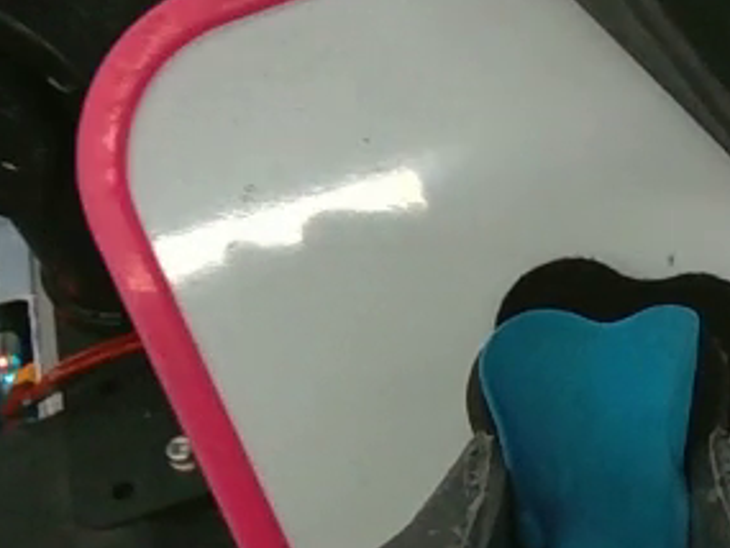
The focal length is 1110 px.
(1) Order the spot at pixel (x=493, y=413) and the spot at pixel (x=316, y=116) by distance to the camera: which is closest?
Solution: the spot at pixel (x=493, y=413)
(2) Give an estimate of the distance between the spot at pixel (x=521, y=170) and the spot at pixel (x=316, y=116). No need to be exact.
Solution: 3 cm
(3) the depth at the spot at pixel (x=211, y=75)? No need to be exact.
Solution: 16 cm
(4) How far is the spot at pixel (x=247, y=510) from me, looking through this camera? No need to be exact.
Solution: 16 cm
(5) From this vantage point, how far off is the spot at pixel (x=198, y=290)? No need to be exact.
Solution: 16 cm
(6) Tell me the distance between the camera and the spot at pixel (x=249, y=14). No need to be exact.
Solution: 16 cm
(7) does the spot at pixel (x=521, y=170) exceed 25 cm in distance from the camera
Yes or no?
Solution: no
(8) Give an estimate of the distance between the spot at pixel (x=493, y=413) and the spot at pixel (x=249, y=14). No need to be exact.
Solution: 7 cm
